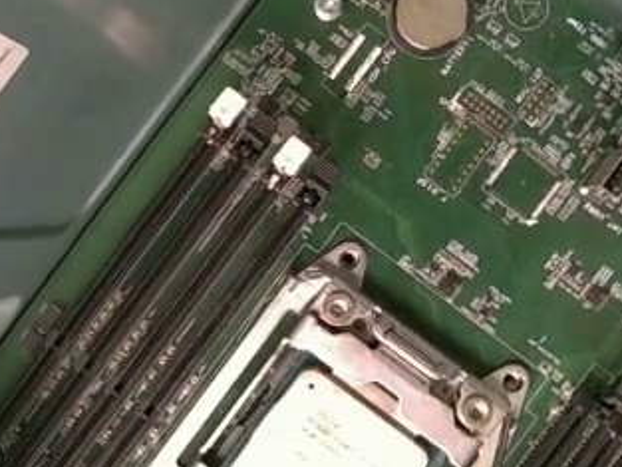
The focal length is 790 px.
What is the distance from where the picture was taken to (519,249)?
218 millimetres

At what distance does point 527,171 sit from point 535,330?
4.4 cm

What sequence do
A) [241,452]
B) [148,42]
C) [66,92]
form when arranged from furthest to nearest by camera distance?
1. [241,452]
2. [148,42]
3. [66,92]

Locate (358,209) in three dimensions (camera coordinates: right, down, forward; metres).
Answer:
(0.013, -0.007, 0.217)

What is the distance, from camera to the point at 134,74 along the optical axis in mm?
169

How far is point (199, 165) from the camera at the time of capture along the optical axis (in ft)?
0.695

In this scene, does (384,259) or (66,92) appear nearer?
(66,92)

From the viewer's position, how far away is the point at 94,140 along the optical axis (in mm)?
176

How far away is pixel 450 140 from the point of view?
0.713 ft

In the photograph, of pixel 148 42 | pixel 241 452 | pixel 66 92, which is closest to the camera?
pixel 66 92

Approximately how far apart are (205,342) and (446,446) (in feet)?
0.229

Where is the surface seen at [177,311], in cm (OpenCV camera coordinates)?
(-3.6, 2.1, 21.4)

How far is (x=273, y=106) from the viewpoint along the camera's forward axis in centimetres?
21.6

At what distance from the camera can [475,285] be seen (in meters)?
0.218

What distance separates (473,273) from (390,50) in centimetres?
6.5

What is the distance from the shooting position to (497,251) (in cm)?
21.8

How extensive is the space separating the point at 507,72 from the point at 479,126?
17 mm

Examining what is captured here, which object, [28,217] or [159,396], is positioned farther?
[159,396]

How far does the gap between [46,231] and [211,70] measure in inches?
2.48

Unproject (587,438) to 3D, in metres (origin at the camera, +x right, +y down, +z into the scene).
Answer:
(0.075, 0.056, 0.218)

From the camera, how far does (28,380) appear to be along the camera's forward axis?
0.212m

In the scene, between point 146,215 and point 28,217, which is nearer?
point 28,217
